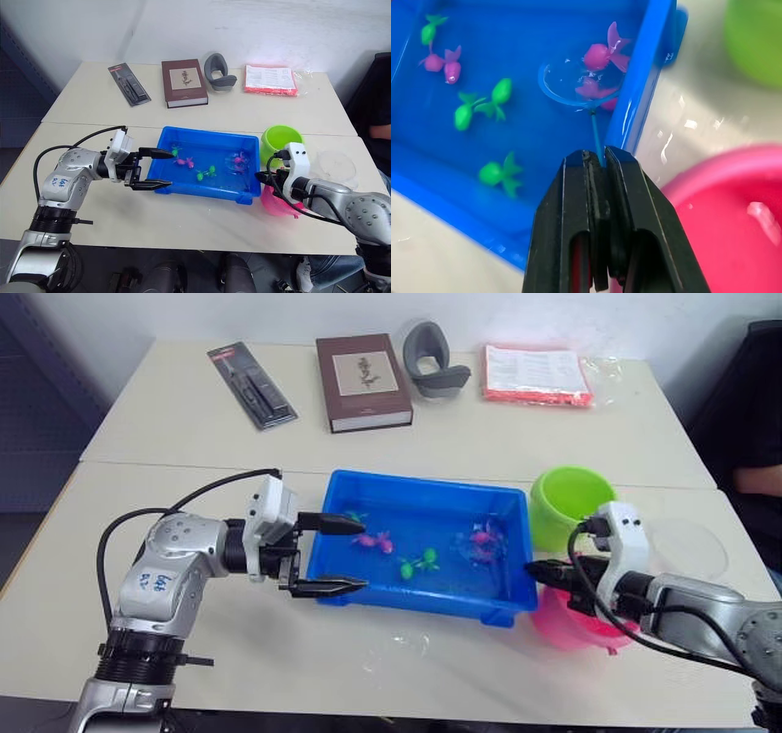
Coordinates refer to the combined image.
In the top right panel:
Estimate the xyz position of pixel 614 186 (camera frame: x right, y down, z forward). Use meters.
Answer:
(0.008, 0.012, 0.069)

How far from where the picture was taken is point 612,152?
7.9 centimetres

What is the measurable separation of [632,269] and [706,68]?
17.5cm

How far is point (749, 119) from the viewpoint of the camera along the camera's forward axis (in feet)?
0.554

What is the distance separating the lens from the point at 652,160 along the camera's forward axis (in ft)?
0.608

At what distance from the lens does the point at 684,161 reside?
0.178m

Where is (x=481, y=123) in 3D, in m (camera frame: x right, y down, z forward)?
(-0.096, -0.020, 0.217)

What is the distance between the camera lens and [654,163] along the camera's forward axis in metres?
0.185

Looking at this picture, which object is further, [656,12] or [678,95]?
[678,95]

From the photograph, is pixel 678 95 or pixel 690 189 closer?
pixel 690 189

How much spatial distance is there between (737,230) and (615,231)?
0.133 m

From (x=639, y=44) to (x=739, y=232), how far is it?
0.439 feet

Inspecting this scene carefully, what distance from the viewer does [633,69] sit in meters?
0.122

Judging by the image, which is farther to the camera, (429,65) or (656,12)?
(429,65)

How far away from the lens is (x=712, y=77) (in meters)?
0.183

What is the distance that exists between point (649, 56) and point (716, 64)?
0.095 metres

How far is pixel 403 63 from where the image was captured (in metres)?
0.256
